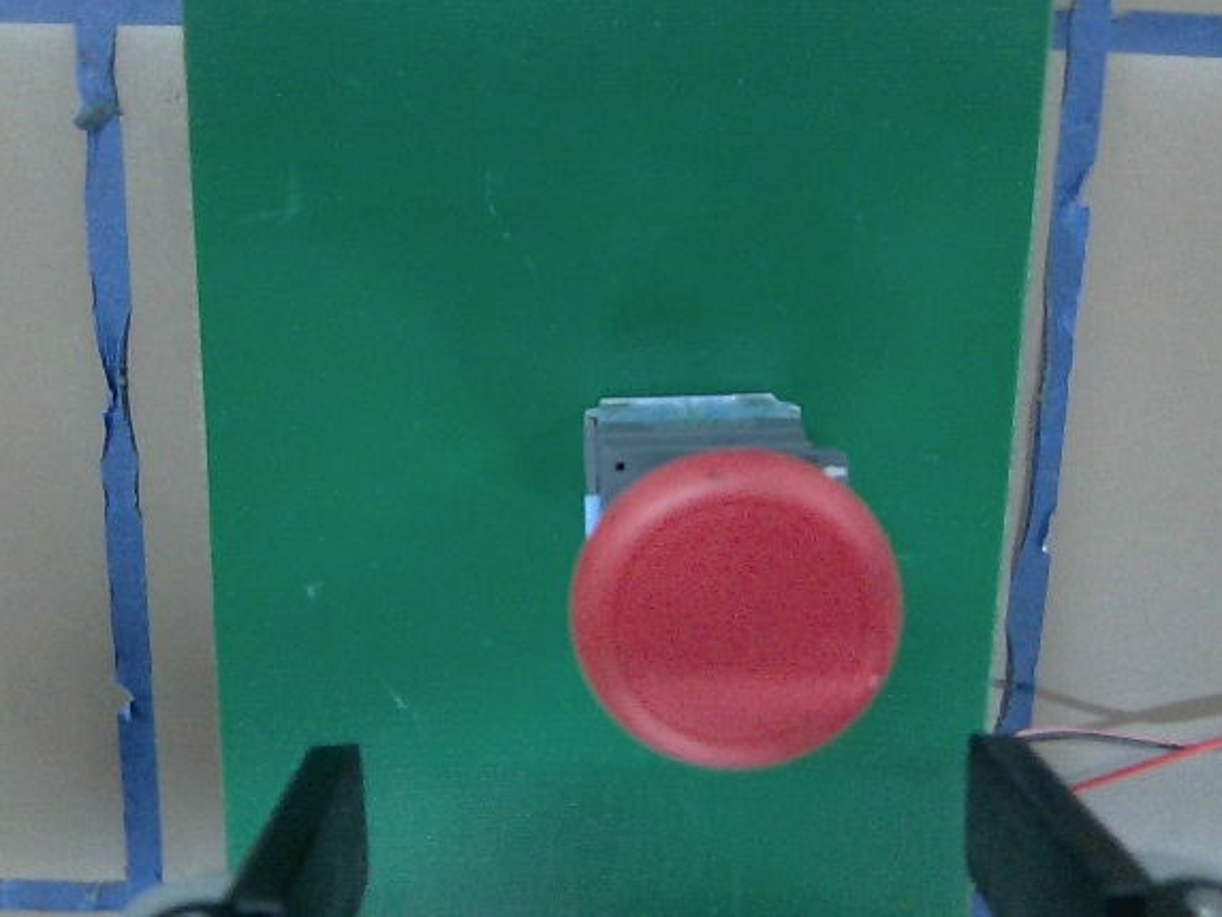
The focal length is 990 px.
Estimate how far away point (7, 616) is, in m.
0.264
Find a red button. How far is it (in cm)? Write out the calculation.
Pixel: (740, 612)
Opposite edges: (571, 609), (900, 609)
Apparent size = 900 - 571 = 329 px
True size: about 4.6 cm
Distance from the camera = focal length * true size / apparent size = 990 * 4.6 / 329 = 13.8 cm
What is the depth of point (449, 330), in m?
0.181
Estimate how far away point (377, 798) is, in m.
0.196
